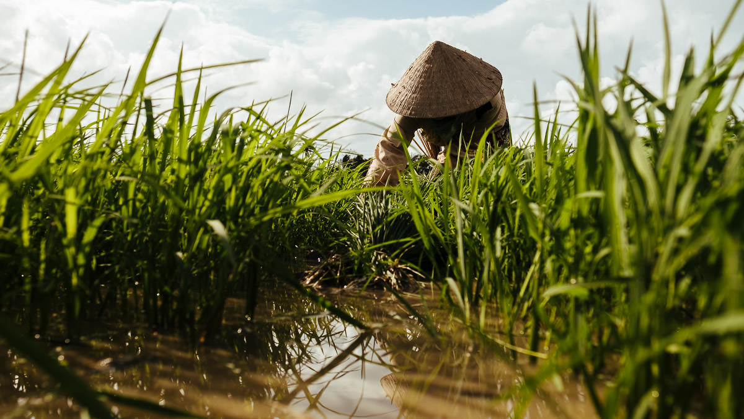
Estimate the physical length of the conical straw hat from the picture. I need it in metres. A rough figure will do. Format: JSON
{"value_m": 0.4}
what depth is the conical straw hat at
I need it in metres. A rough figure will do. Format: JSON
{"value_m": 2.1}
